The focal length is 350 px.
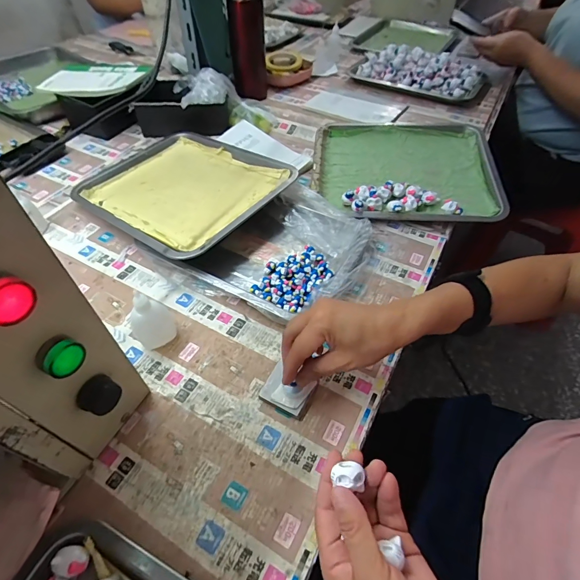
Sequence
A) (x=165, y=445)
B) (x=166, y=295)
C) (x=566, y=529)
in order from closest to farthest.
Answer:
(x=566, y=529)
(x=165, y=445)
(x=166, y=295)

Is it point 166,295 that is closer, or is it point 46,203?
point 166,295

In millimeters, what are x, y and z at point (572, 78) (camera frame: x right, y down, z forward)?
(554, -415, 695)

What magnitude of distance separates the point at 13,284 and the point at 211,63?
682mm

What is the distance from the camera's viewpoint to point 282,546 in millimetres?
300

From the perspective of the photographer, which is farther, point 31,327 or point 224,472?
point 224,472

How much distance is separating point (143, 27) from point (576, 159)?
3.915ft

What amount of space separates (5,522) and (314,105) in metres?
0.82

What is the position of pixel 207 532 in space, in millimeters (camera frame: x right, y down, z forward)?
(-71, 210, 307)

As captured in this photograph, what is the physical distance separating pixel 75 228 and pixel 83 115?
29.0 centimetres

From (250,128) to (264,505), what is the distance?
2.118 ft

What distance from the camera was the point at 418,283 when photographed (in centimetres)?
49.0

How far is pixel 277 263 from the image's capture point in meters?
0.50

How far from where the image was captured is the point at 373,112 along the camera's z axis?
0.71m

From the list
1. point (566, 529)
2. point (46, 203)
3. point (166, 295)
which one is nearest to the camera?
point (566, 529)

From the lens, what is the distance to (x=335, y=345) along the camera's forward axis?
33.3 cm

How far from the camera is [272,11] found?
1.04 m

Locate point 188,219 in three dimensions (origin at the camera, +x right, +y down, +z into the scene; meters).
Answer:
(-0.155, -0.108, 0.540)

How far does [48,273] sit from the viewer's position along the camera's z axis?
23.2cm

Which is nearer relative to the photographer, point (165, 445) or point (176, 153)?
point (165, 445)

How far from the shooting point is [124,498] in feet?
1.06

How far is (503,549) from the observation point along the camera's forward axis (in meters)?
0.32

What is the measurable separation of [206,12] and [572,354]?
136.9cm
